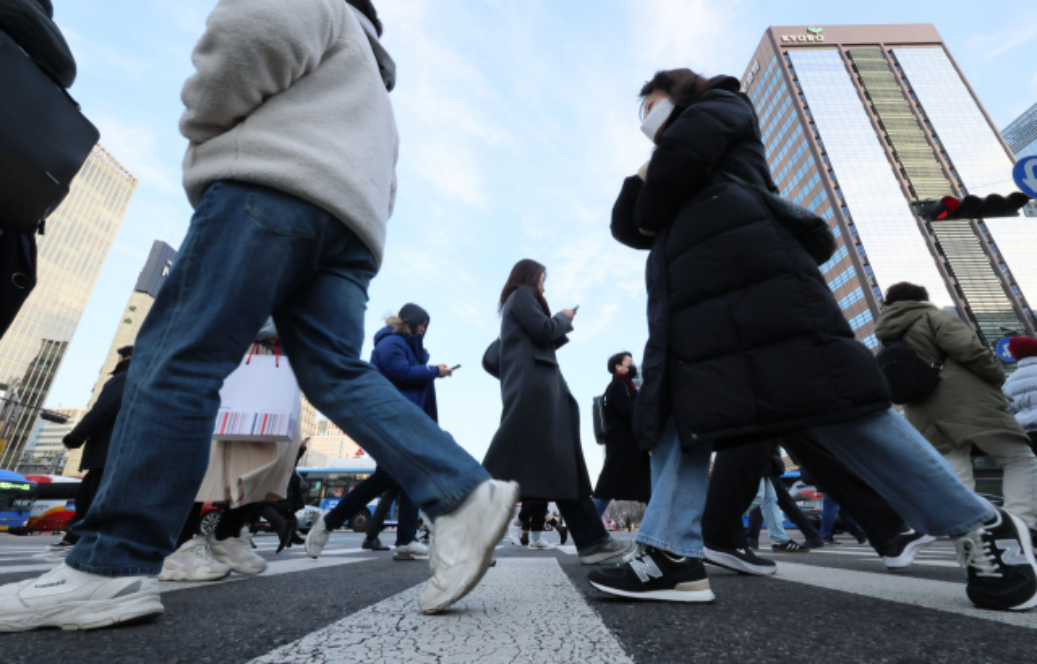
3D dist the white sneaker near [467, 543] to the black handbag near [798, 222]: 0.97 metres
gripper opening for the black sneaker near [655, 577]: 0.10 metres
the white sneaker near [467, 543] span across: 0.12 metres
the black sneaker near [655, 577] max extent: 0.25 metres
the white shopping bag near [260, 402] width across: 0.30 metres
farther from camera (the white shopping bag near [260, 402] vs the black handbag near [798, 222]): The white shopping bag
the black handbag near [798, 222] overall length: 0.30 metres
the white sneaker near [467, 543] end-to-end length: 0.27 metres
